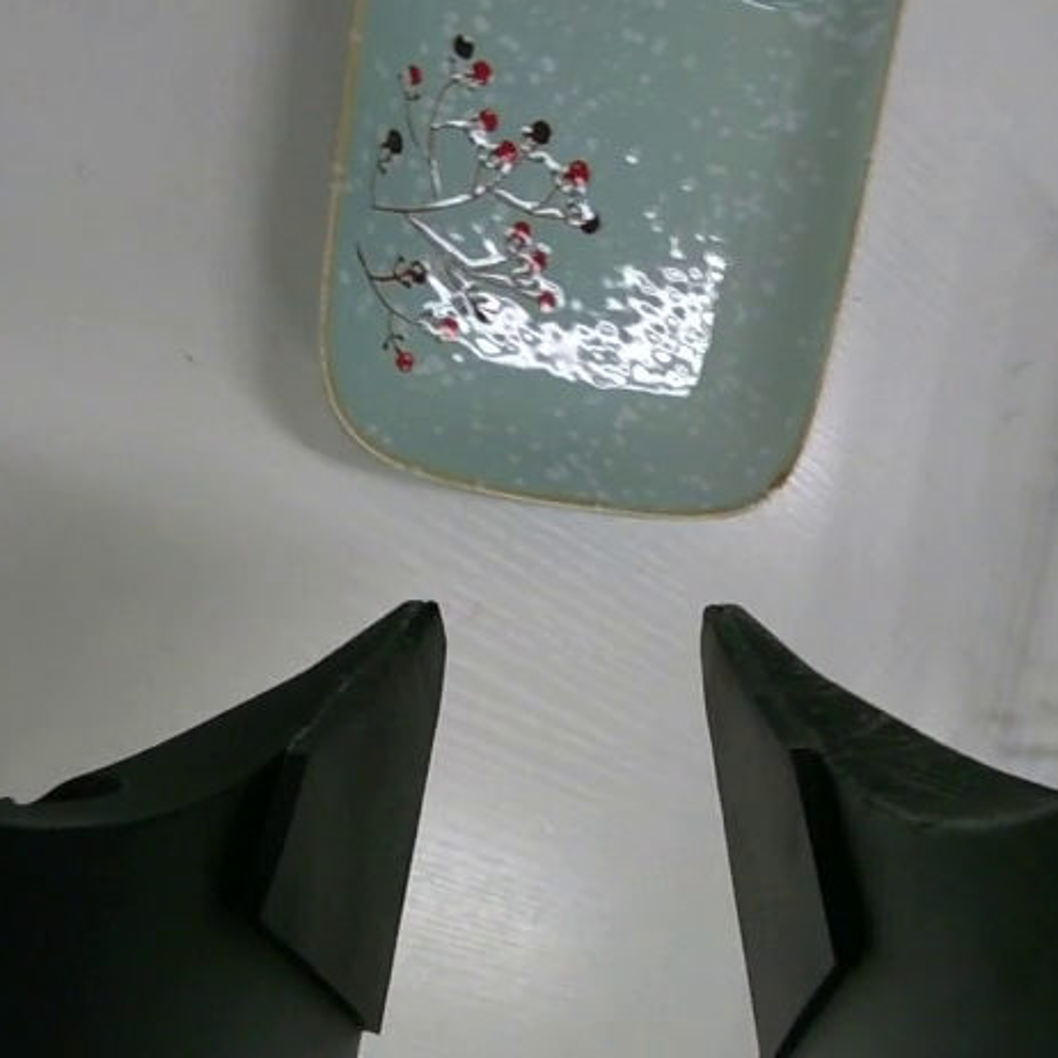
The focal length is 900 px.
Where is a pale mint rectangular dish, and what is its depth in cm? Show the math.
Location: (603, 159)
Opposite edges: (336, 184), (850, 246)
Apparent size = sqrt((850 - 336)^2 + (246 - 184)^2) = 518 px
Physical size: about 14.0 cm
Distance = focal length * physical size / apparent size = 900 * 14.0 / 518 = 24.3 cm
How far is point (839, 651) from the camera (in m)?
0.296
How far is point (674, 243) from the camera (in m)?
0.247
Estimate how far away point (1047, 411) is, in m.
0.314
